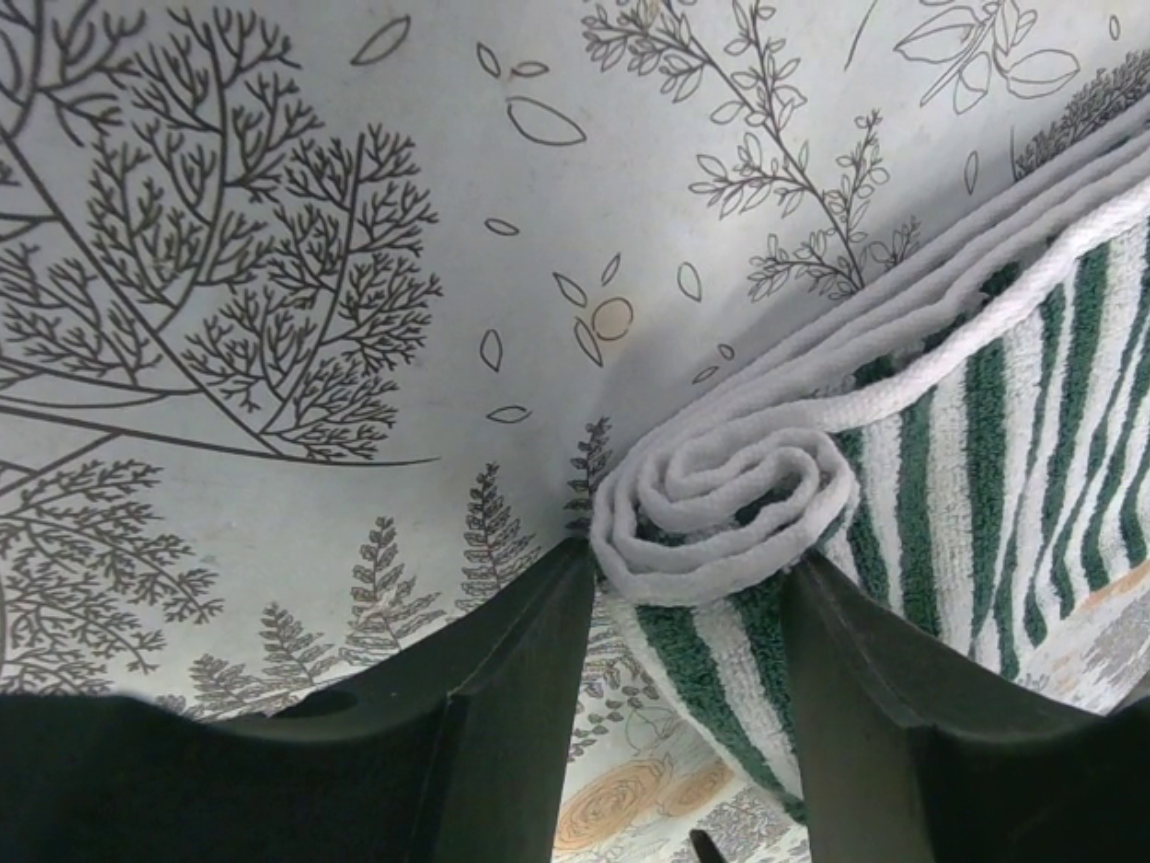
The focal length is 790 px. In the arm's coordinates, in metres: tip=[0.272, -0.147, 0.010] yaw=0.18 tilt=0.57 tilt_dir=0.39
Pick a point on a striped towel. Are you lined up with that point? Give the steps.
Striped towel: at (1031, 413)
Where the gripper would land: (681, 553)
Gap right in the picture ≈ 0.083 m
Gap up in the picture ≈ 0.003 m
Picture right, in the arm's axes = (cos(yaw), sin(yaw)) = (cos(0.18), sin(0.18)) = (0.984, 0.179)
Picture up, in the arm's axes = (-sin(yaw), cos(yaw)) = (-0.179, 0.984)
Move = gap right × picture right + gap up × picture up = 0.083 × (0.984, 0.179) + 0.003 × (-0.179, 0.984) = (0.081, 0.018) m
Target = tip + move = (0.272, -0.147) + (0.081, 0.018) = (0.353, -0.129) m
Distance to move = √(0.081² + 0.018²) = 0.083 m
Lined up (within 0.02 m)? 0.083 ≥ 0.02, so no
